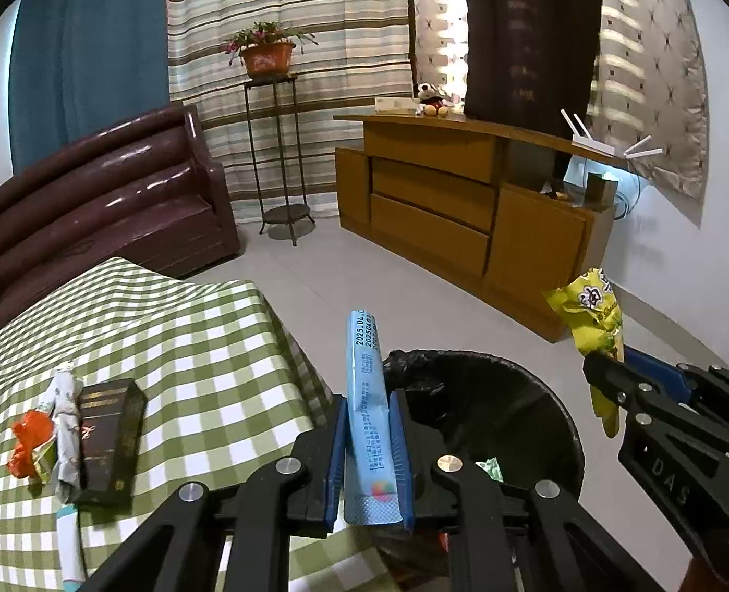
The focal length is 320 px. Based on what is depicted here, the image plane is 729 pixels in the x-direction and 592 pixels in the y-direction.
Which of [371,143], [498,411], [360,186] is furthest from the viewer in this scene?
[360,186]

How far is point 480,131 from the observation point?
86.2 centimetres

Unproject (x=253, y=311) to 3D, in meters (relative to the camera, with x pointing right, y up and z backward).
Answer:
(-0.094, -0.012, -0.260)

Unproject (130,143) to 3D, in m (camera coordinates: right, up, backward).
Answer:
(-1.479, 1.012, -1.461)

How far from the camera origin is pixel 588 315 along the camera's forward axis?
13.7 centimetres

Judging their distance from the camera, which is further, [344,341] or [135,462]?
[344,341]

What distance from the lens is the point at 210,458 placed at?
146 millimetres

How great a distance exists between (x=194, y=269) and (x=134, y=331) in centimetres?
149.0

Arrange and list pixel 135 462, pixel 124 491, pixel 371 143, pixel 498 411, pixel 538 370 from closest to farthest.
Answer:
1. pixel 124 491
2. pixel 135 462
3. pixel 498 411
4. pixel 538 370
5. pixel 371 143

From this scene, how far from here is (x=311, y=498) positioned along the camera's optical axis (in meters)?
0.06

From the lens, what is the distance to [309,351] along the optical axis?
106.2cm

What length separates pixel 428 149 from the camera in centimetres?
109.2

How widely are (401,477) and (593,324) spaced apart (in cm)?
12.9

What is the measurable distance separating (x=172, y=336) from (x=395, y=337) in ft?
2.99

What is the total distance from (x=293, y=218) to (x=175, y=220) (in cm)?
64.6

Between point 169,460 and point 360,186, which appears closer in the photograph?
point 169,460

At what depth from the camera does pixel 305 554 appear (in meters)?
0.11

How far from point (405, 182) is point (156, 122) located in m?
1.63

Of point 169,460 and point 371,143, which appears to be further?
point 371,143

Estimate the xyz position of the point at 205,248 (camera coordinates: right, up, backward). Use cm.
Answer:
(-83.7, 26.5, -153.1)

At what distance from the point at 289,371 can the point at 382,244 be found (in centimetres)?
146.9

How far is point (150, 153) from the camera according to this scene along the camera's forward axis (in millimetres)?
1532

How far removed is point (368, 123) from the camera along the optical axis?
4.182 feet
